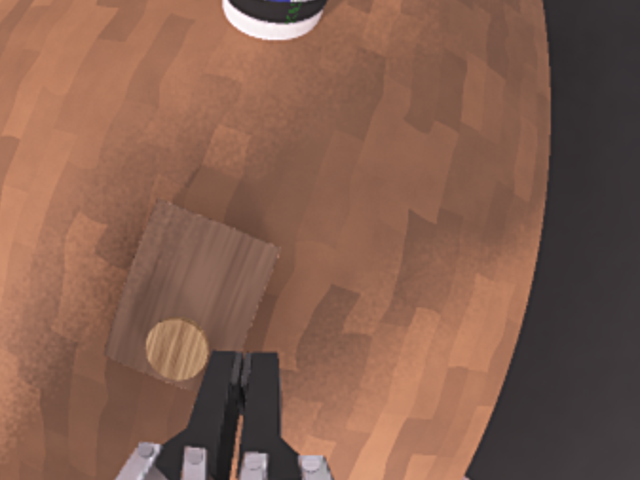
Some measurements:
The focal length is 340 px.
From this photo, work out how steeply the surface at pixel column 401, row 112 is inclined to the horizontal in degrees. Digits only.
0

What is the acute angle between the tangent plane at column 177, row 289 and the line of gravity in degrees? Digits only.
90

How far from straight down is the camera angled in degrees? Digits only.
15

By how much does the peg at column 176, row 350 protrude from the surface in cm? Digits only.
0.8

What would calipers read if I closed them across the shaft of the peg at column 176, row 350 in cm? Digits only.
2.7

